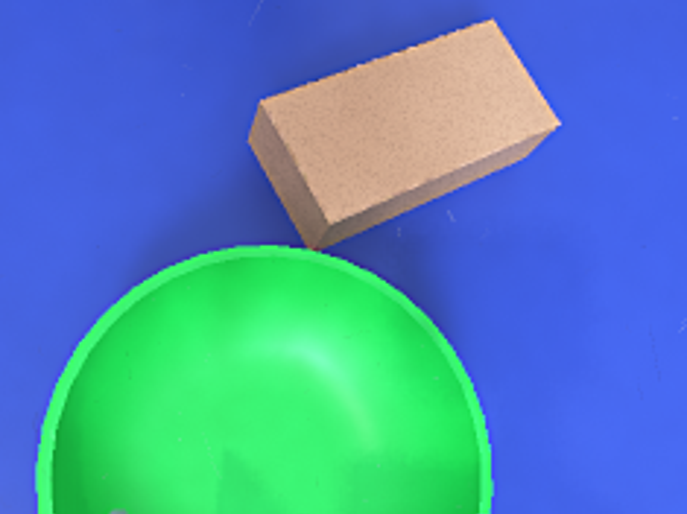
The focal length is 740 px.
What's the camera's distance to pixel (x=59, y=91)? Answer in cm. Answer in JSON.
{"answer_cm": 23.2}

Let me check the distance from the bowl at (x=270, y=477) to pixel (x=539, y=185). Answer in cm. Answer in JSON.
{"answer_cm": 14.2}

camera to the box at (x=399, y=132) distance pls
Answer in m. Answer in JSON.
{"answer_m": 0.230}

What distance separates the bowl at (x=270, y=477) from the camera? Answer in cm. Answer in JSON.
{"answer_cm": 20.5}

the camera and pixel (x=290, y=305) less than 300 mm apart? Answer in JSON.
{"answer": true}

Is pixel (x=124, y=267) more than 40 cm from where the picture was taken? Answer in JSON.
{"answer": false}

